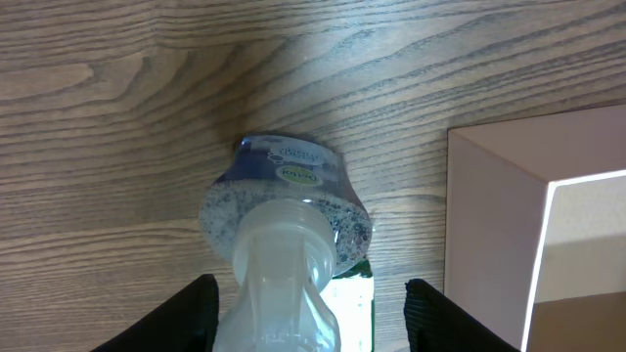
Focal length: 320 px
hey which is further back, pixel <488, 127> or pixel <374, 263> pixel <374, 263>
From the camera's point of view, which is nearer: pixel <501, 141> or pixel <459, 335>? pixel <459, 335>
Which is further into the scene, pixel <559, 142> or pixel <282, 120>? pixel <282, 120>
